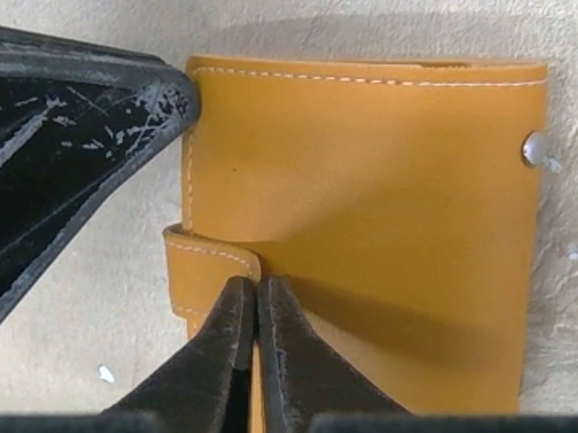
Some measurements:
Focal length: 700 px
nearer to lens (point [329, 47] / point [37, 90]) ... point [37, 90]
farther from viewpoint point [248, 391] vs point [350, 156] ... point [350, 156]
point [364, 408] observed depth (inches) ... 3.1
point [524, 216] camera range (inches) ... 5.3
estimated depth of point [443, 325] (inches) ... 5.6
